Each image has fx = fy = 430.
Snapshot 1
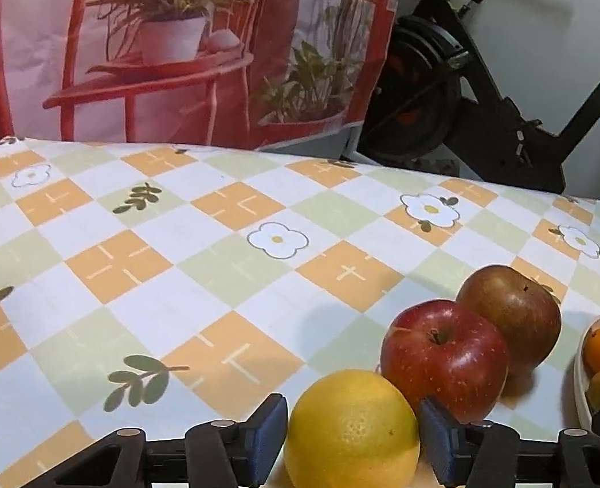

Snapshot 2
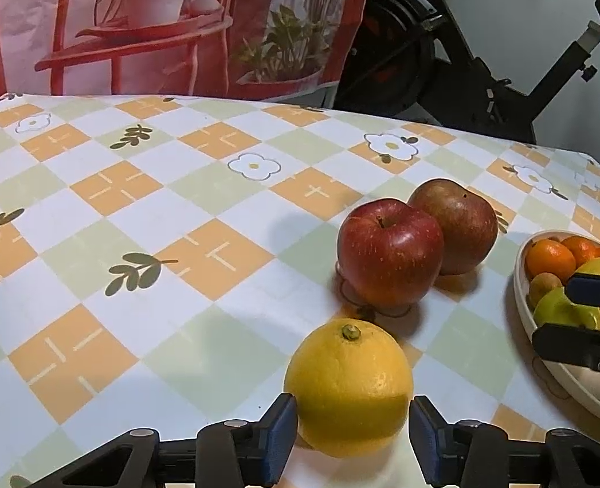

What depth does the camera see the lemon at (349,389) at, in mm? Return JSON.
{"answer_mm": 142}
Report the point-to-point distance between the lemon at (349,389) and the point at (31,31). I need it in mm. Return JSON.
{"answer_mm": 735}
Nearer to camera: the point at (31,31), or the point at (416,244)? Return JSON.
{"answer": "point at (416,244)"}
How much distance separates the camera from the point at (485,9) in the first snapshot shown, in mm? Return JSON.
{"answer_mm": 1250}
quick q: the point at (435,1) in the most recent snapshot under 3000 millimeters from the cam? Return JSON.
{"answer": true}
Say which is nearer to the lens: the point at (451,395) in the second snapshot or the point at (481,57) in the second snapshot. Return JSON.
{"answer": "point at (451,395) in the second snapshot"}
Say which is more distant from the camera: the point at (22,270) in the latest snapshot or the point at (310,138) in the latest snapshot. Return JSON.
{"answer": "point at (310,138) in the latest snapshot"}
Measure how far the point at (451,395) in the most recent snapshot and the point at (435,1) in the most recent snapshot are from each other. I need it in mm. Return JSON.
{"answer_mm": 1283}
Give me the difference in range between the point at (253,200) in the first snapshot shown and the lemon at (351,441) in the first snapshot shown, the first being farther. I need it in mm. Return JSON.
{"answer_mm": 216}
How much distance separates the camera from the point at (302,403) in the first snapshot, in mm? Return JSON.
{"answer_mm": 149}
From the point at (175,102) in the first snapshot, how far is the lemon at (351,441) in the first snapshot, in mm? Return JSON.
{"answer_mm": 788}
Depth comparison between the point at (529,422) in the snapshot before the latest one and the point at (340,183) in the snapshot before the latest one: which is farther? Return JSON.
{"answer": "point at (340,183) in the snapshot before the latest one"}
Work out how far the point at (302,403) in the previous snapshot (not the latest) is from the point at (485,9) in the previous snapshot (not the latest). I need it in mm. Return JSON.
{"answer_mm": 1556}
